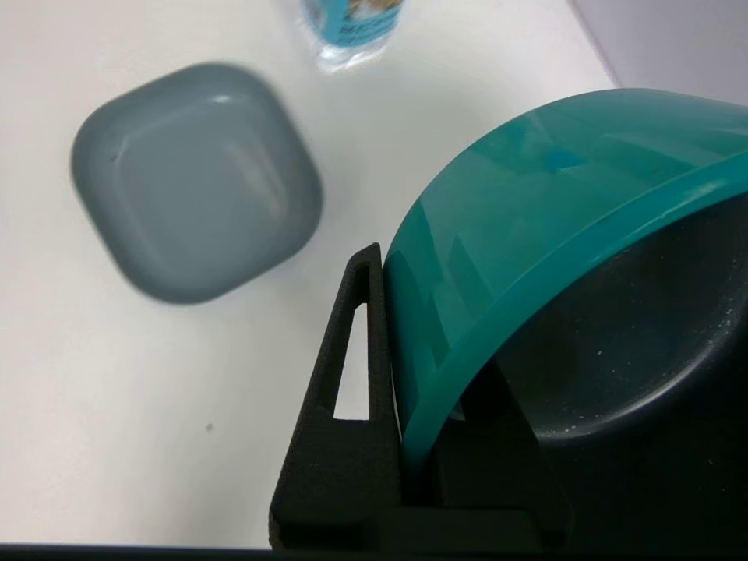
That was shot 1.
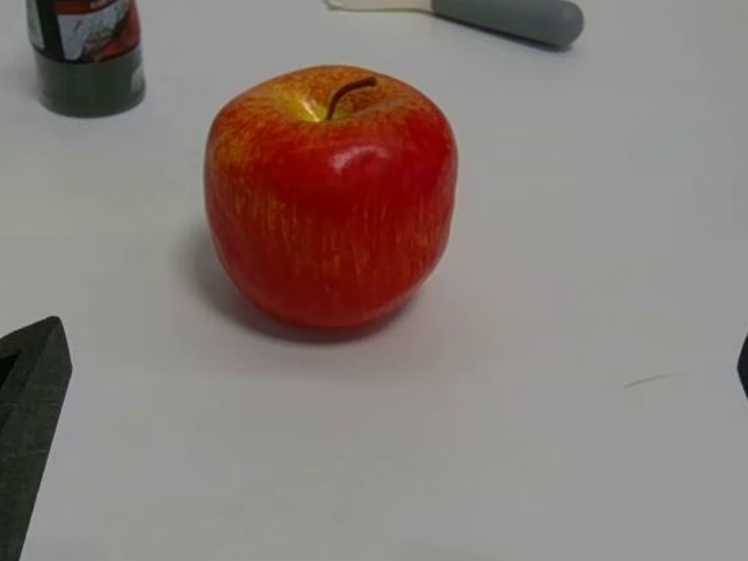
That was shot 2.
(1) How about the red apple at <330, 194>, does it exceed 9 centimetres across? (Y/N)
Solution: N
